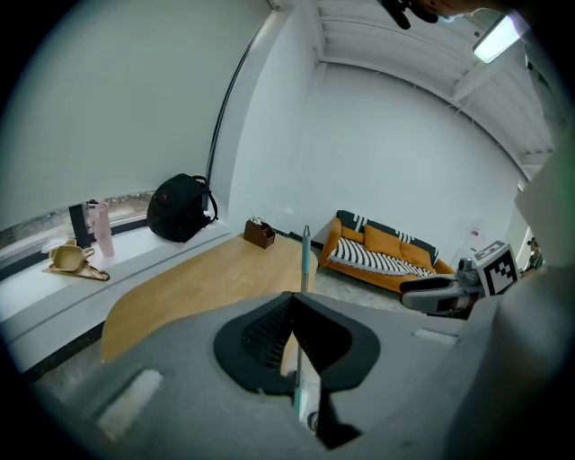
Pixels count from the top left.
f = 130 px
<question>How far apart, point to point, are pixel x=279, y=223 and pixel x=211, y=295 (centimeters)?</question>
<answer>167.9 cm</answer>
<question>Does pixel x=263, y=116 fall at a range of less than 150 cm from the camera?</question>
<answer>yes</answer>
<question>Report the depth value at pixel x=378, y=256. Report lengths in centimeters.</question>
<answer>123.2 cm</answer>
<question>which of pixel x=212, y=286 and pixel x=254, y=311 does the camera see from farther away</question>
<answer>pixel x=212, y=286</answer>
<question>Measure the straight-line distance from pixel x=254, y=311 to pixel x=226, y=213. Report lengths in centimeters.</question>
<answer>106.2 cm</answer>
